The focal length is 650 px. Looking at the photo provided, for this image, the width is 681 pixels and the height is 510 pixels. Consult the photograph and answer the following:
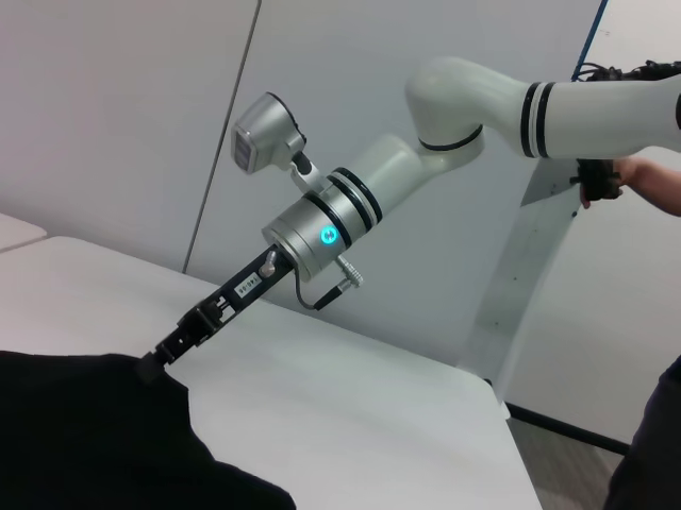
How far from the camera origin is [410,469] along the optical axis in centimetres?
53.3

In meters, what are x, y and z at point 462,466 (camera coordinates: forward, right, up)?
(0.565, 0.112, -0.181)

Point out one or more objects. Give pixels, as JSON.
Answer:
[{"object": "person", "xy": [650, 181]}]

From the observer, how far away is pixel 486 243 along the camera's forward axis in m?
0.82

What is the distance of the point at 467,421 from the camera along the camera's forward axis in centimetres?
66.5

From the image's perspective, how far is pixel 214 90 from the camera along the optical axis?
798mm

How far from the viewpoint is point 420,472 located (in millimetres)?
534

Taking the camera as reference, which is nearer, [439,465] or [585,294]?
[439,465]

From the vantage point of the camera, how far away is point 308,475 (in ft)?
1.56

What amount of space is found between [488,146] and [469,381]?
0.943ft

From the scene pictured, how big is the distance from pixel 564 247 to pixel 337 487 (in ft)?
6.82

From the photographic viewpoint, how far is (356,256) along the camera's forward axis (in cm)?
83.0

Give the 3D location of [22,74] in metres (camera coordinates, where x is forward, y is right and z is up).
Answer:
(0.809, -0.383, 0.228)

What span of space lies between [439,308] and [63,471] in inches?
21.76

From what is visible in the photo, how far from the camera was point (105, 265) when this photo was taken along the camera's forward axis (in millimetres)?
771

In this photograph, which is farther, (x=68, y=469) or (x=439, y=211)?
(x=439, y=211)

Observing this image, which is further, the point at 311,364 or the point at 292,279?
the point at 292,279

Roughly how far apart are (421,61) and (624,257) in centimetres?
186.1
